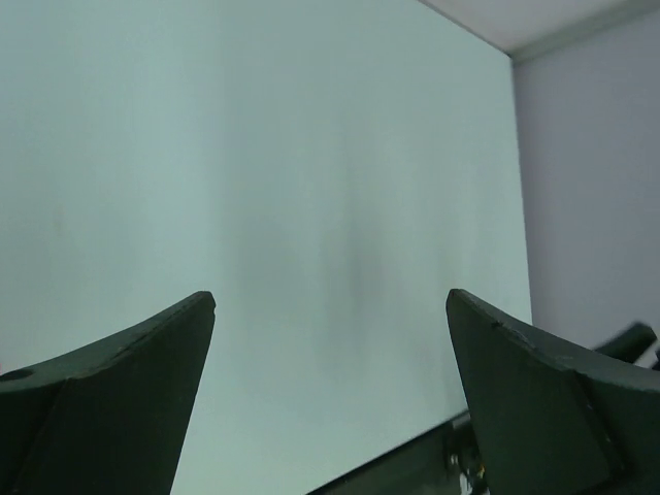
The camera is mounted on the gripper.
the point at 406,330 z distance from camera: 0.596m
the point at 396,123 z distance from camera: 0.613m
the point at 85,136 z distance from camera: 0.339m
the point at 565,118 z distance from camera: 0.875m
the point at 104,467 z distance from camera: 0.079m
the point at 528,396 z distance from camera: 0.088m
